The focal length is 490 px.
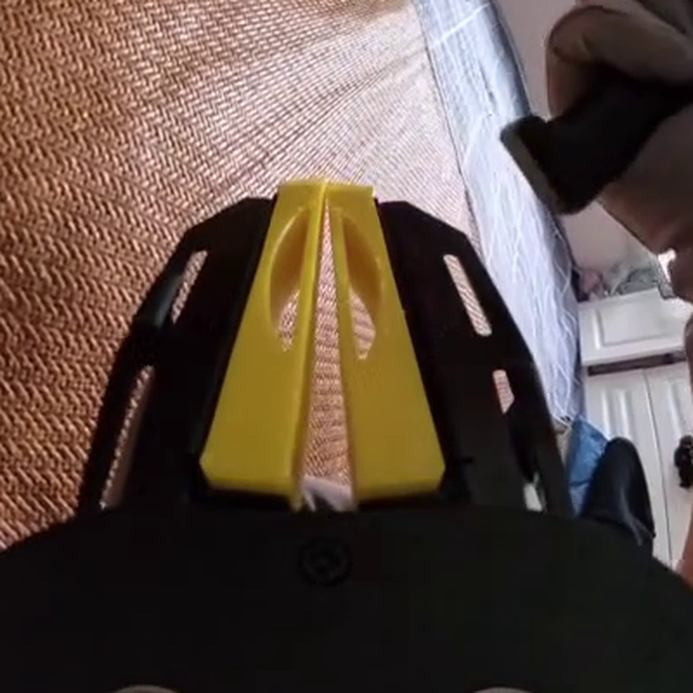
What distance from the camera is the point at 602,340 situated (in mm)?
4566

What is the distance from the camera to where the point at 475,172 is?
181.2 centimetres

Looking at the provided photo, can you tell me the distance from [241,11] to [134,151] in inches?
10.85

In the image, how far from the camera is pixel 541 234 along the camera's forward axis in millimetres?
3951

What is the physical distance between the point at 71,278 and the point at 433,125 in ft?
4.090

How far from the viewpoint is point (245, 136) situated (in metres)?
0.517

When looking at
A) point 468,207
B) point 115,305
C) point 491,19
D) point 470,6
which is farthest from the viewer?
point 491,19

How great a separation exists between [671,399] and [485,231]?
10.376ft

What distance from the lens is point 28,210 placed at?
0.294 metres

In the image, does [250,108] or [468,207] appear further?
[468,207]

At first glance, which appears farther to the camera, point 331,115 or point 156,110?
point 331,115

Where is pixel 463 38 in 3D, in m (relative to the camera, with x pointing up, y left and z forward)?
(1.483, -0.611, 2.053)

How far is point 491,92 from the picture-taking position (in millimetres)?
2631

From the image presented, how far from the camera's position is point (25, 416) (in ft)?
1.037

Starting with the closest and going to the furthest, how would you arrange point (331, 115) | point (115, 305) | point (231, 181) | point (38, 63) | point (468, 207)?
point (38, 63) < point (115, 305) < point (231, 181) < point (331, 115) < point (468, 207)

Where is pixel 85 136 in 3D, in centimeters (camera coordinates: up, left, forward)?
(15.2, 20.7, 32.4)

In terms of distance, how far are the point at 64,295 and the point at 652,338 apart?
5004 mm

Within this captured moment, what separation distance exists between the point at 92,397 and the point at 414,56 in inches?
49.87

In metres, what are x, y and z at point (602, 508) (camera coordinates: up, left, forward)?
(-0.723, -1.026, 1.887)

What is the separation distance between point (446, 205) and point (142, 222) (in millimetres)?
1112

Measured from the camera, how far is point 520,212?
120.67 inches

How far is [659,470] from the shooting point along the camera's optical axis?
11.489ft

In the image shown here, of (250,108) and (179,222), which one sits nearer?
(179,222)
